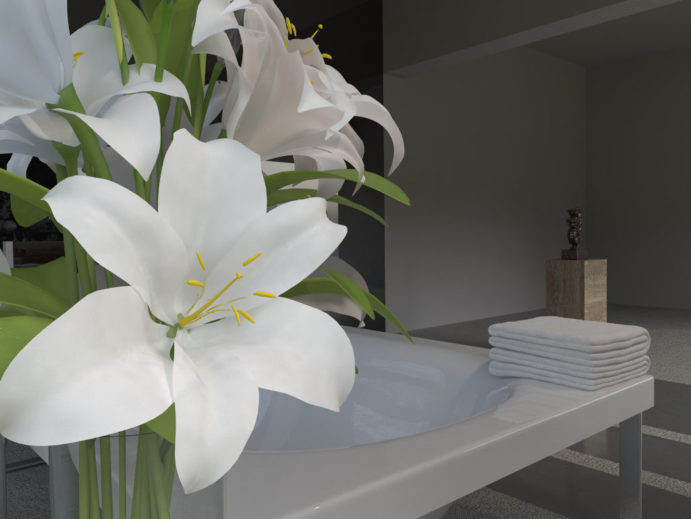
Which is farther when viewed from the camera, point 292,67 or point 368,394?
point 368,394

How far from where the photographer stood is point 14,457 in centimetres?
243

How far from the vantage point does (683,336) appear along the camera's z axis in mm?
5097

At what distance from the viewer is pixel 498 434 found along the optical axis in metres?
1.14

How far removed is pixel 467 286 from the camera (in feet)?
20.1

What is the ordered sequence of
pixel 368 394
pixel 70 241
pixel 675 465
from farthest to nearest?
pixel 675 465 → pixel 368 394 → pixel 70 241

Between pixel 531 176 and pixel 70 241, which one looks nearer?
pixel 70 241

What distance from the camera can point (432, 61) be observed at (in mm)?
4945

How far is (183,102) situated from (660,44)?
7570mm

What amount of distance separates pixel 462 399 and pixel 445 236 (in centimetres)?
419

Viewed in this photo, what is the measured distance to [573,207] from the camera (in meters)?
7.52

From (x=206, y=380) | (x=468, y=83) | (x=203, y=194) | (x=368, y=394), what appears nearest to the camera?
(x=206, y=380)

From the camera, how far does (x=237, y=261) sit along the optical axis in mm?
377

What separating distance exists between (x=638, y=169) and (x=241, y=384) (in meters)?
7.84

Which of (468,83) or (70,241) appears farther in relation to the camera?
(468,83)

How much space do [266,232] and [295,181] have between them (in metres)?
0.11

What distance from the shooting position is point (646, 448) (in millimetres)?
2456

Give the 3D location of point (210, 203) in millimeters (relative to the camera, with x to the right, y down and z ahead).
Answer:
(-86, -32, 381)

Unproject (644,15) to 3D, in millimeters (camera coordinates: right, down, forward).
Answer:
(2919, -2320, 5851)

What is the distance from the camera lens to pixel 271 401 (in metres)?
2.45

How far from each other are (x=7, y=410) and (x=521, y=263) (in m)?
6.83

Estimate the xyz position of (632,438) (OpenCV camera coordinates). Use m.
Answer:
(0.78, 0.50, 1.63)

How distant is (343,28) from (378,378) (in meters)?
3.69
